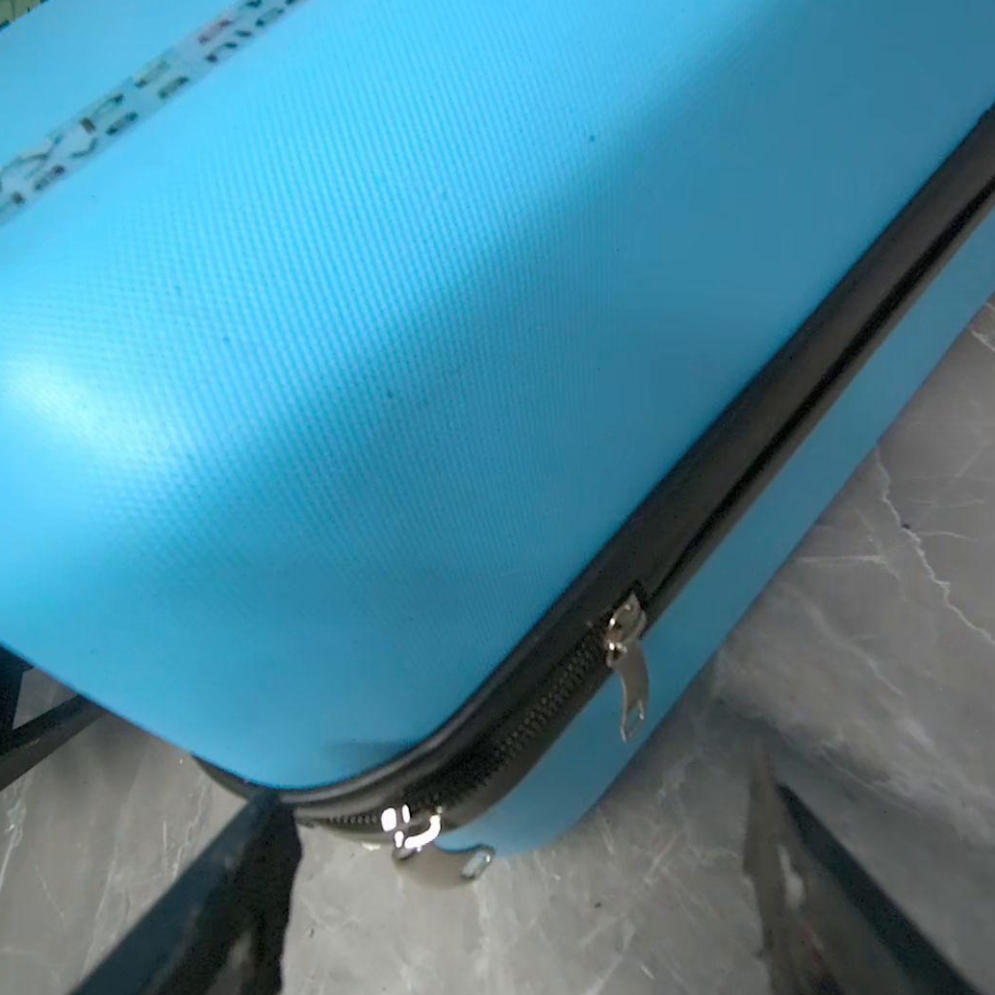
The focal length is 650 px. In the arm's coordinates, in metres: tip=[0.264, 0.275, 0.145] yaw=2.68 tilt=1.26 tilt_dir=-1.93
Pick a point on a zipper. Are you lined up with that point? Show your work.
Zipper: at (701, 531)
Spot straight below the gripper: (643, 971)
Gap right in the picture ≈ 0.039 m
Gap up in the picture ≈ 0.059 m
Picture right, in the arm's axes = (cos(yaw), sin(yaw)) = (cos(2.68), sin(2.68)) = (-0.895, 0.445)
Picture up, in the arm's axes = (-sin(yaw), cos(yaw)) = (-0.445, -0.895)
Move = gap right · picture right + gap up · picture up = 0.039 · (-0.895, 0.445) + 0.059 · (-0.445, -0.895) = (-0.061, -0.035) m
Goal = tip + move = (0.264, 0.275) + (-0.061, -0.035) = (0.203, 0.240) m
Distance to move = √((-0.061)² + (-0.035)²) = 0.070 m
Lined up (within 0.02 m)? 0.070 ≥ 0.02, so no
